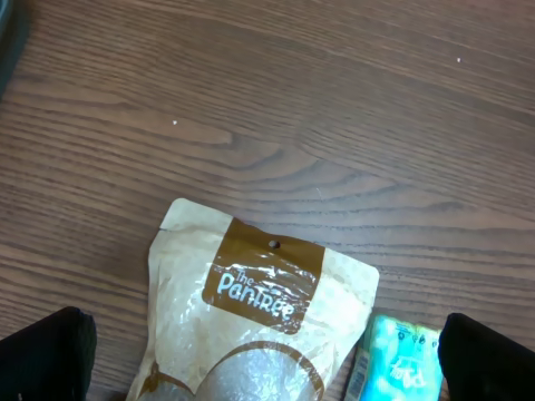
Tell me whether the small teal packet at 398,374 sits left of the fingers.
no

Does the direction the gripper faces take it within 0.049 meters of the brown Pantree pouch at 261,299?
no

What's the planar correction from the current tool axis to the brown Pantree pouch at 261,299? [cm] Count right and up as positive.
-0.1, -8.4

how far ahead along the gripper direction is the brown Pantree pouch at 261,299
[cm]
10.8

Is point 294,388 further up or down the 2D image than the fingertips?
down

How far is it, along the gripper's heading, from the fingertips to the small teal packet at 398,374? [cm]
8.7

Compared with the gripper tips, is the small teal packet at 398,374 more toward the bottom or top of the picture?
bottom

